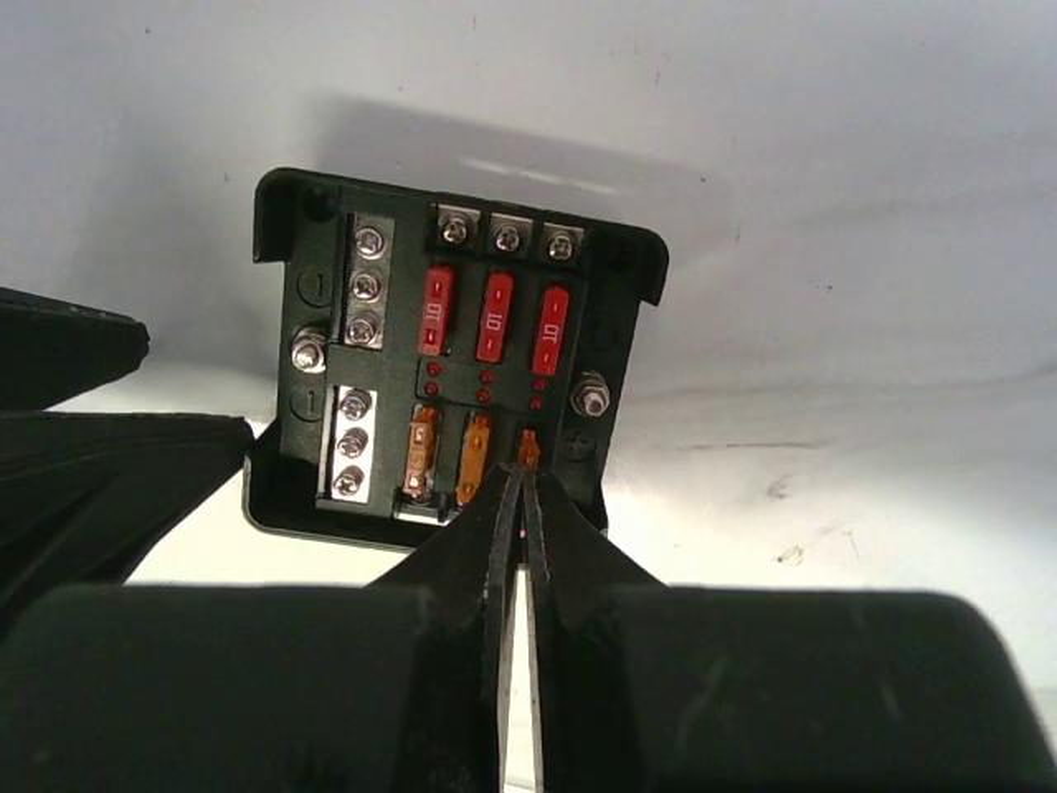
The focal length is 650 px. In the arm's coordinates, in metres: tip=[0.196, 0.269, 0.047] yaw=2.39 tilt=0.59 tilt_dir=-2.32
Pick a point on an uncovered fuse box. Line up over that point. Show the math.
Uncovered fuse box: pixel (459, 326)
Spot straight below the gripper: (510, 462)
Gap right in the picture ≈ -0.011 m
Gap up in the picture ≈ 0.034 m
Picture right, in the arm's axes = (cos(yaw), sin(yaw)) = (cos(2.39), sin(2.39)) = (-0.731, 0.683)
Picture up, in the arm's axes = (-sin(yaw), cos(yaw)) = (-0.683, -0.731)
Move = gap right × picture right + gap up × picture up = -0.011 × (-0.731, 0.683) + 0.034 × (-0.683, -0.731) = (-0.015, -0.032) m
New position = tip + move = (0.196, 0.269) + (-0.015, -0.032) = (0.181, 0.237) m
Length of the move = √((-0.015)² + (-0.032)²) = 0.035 m
Lined up before moving (within 0.02 m)? 0.035 ≥ 0.02, so no
